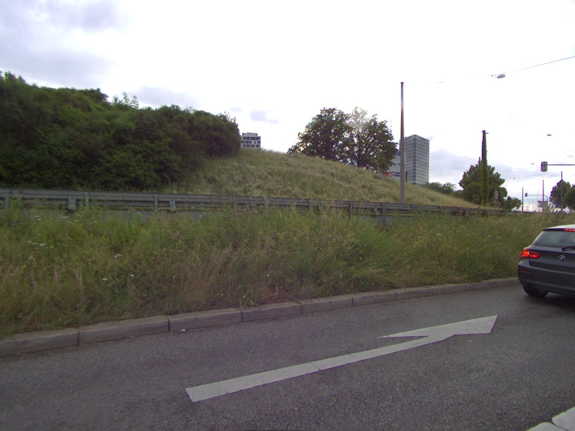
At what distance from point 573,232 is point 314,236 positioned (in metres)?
4.43

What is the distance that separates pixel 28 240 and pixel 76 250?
2.58 ft

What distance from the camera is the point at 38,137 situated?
19049 millimetres

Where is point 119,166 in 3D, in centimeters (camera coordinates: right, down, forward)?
(-1017, -284, 2106)

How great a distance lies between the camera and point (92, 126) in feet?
69.8

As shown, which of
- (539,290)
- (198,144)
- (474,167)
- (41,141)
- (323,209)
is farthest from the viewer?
(474,167)

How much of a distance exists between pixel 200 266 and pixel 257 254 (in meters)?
1.01

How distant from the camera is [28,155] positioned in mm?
18976

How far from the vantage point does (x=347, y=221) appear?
29.5 feet

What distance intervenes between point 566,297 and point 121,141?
24495mm

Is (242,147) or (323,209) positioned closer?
(323,209)

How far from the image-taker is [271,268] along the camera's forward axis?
19.8ft

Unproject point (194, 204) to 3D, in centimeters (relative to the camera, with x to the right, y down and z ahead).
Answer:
(-181, -21, 682)

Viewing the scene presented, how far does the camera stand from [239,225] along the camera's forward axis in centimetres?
663

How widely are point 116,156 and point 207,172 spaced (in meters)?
7.68

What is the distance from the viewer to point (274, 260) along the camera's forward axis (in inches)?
237

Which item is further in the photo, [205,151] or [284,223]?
[205,151]

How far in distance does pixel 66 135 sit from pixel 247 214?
18.1m

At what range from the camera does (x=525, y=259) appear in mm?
6385

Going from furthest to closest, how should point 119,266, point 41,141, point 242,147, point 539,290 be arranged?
point 242,147 → point 41,141 → point 539,290 → point 119,266

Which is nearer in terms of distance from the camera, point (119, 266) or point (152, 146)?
point (119, 266)

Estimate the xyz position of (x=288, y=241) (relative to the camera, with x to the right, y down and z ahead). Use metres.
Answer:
(0.01, 0.53, 7.41)

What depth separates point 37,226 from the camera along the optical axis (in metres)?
5.92
